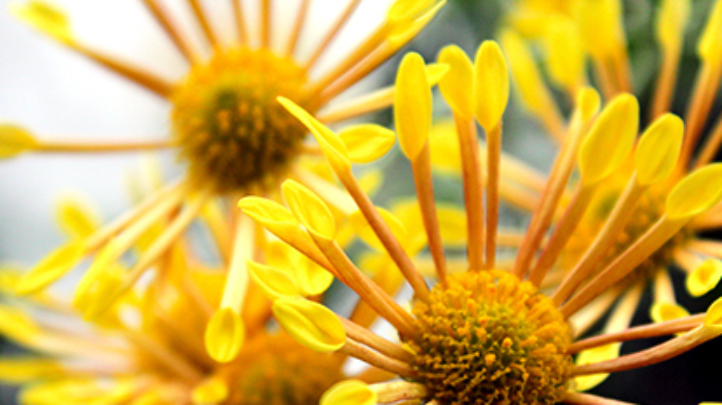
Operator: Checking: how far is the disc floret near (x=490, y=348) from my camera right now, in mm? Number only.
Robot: 110
